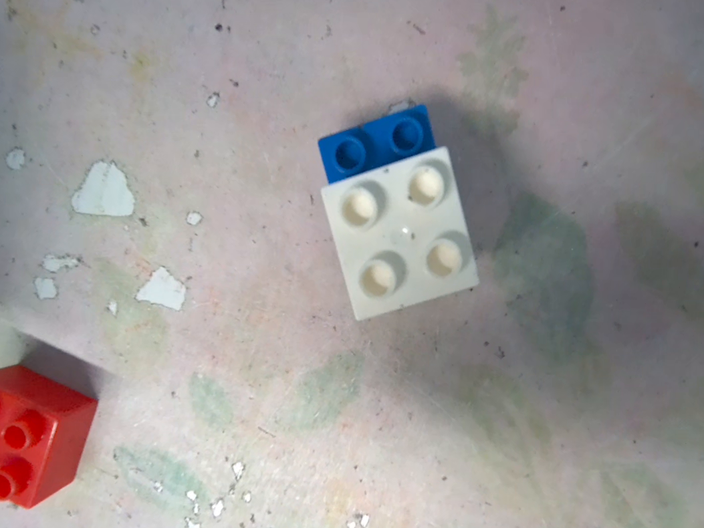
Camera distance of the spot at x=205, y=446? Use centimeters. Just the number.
15.7
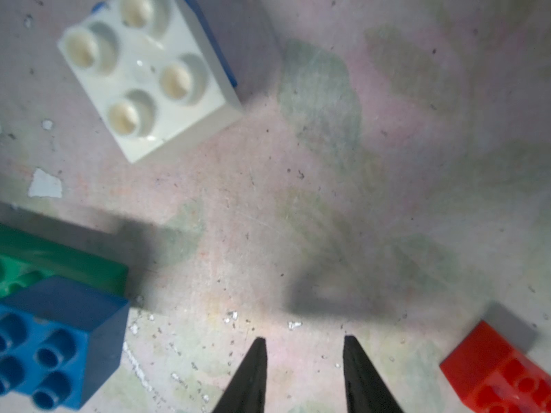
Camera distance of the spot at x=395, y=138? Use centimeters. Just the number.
9.4
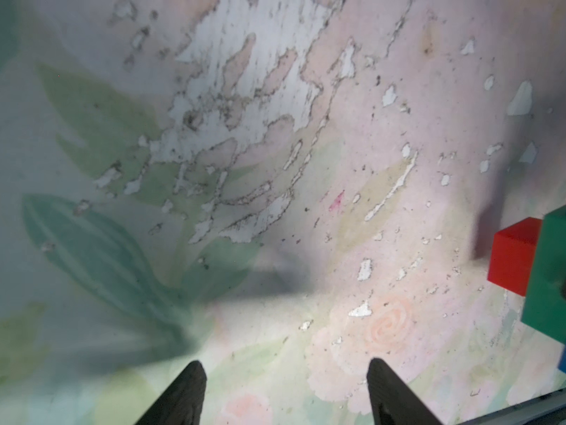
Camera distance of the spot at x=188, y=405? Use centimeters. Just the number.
7.3
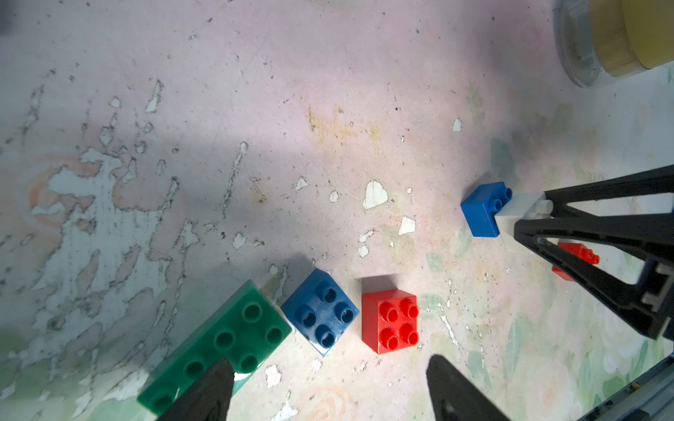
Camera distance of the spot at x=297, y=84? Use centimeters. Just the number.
14.1
